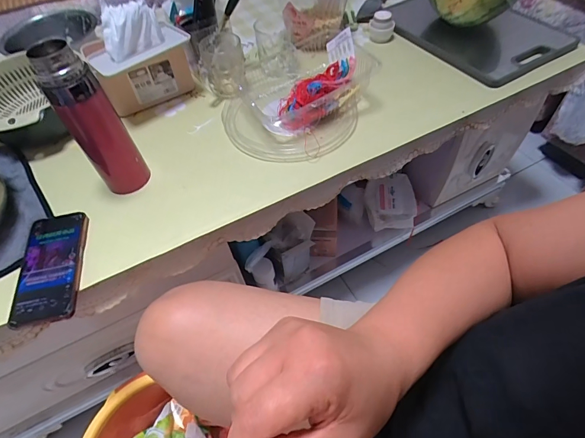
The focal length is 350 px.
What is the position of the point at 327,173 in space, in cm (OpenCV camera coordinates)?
(5.4, -7.0, 54.1)

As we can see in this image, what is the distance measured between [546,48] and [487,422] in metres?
0.781

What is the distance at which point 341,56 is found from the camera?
0.621 meters

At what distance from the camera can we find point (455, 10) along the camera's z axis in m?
0.734

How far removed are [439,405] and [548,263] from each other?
0.146m

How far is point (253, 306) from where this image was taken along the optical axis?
0.417 meters

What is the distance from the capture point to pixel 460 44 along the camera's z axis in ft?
2.421

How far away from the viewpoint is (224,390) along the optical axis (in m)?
0.377

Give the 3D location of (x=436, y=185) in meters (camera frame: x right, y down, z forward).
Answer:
(0.362, -0.084, 0.883)

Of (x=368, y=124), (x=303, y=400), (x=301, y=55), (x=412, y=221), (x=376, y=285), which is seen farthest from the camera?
(x=376, y=285)

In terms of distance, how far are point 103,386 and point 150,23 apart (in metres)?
0.703

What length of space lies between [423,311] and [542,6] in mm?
1347

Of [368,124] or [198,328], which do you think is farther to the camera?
[368,124]

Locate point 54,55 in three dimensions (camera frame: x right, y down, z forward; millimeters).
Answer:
(-273, -187, 400)

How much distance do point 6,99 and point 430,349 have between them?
757 mm

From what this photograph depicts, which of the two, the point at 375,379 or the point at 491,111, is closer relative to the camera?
the point at 375,379

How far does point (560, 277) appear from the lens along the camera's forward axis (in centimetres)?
27.1

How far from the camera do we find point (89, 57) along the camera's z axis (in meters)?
0.613

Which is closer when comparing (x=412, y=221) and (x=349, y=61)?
(x=349, y=61)

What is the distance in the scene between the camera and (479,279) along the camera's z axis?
0.979ft

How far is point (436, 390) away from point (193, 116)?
1.901 ft

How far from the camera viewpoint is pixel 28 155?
63.0 cm

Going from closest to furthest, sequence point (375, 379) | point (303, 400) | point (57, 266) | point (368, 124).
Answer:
point (303, 400)
point (375, 379)
point (57, 266)
point (368, 124)
